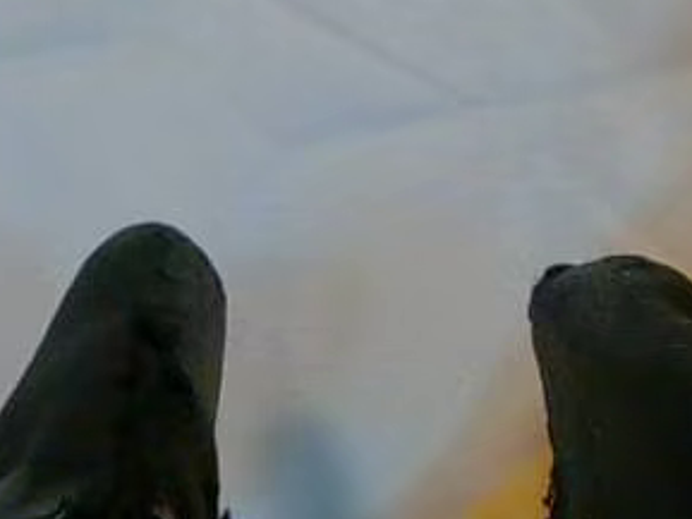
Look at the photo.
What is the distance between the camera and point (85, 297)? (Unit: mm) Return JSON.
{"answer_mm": 86}

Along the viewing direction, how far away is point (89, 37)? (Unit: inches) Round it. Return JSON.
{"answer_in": 7}

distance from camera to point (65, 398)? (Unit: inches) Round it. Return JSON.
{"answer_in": 3}

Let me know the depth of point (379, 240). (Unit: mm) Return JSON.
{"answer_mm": 157}

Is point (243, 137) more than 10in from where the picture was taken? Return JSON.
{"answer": false}

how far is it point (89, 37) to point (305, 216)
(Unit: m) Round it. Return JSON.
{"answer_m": 0.05}

